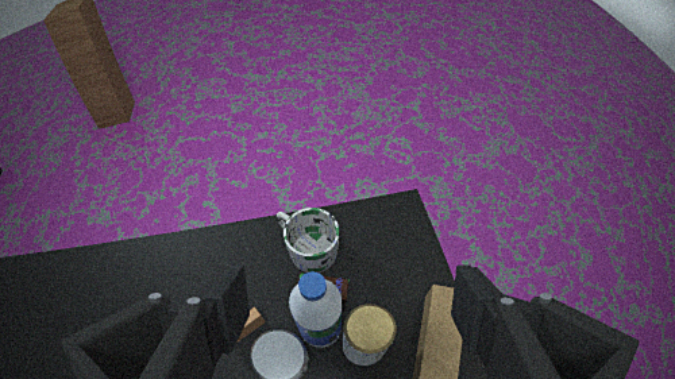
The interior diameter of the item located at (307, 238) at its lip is 7.9 cm.
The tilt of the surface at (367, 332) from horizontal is 0°.
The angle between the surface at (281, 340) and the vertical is 90°.
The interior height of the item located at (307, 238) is 7.0 cm.
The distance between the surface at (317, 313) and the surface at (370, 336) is 7.6 cm.
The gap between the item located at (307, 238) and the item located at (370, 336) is 10.7 cm.
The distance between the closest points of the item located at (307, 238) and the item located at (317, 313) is 5.9 cm.
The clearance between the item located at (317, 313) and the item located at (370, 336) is 0.8 cm.
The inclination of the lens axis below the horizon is 54°.
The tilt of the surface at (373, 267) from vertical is 90°.
